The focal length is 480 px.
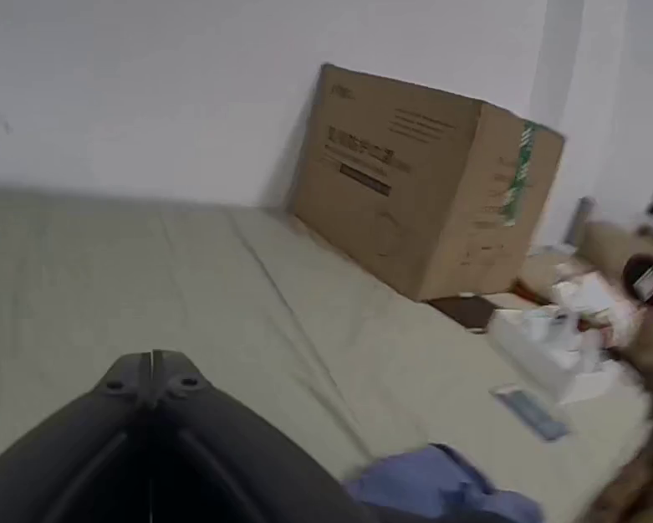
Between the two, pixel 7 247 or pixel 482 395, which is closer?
pixel 7 247

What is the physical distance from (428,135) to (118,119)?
0.792m

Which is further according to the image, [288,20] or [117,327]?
[288,20]

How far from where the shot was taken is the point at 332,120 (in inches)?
56.10

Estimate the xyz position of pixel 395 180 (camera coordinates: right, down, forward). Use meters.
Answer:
(0.184, -0.201, 1.242)

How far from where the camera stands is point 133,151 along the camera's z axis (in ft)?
3.802

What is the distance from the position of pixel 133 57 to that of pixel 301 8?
54.1 centimetres

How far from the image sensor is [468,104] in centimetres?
106.7

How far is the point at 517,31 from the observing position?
2.021 meters

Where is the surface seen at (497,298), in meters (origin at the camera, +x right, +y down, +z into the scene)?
(0.513, 0.122, 1.411)

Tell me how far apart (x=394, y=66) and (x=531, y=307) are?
91.4cm

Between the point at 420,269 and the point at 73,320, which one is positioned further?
the point at 420,269

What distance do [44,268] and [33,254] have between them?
47 mm

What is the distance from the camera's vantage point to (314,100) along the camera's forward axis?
4.799 feet

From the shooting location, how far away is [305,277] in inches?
42.81

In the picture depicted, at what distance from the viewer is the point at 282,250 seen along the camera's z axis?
3.935 feet

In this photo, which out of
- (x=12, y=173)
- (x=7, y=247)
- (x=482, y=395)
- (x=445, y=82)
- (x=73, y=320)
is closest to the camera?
(x=73, y=320)

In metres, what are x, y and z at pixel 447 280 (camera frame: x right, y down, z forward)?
(0.316, 0.057, 1.245)

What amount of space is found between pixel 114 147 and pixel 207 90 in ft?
0.998

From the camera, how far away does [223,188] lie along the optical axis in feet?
4.574

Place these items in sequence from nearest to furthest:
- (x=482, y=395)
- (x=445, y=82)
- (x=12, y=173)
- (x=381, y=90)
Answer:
(x=482, y=395)
(x=12, y=173)
(x=381, y=90)
(x=445, y=82)

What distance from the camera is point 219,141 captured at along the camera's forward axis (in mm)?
1310

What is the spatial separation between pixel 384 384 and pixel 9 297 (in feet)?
1.979
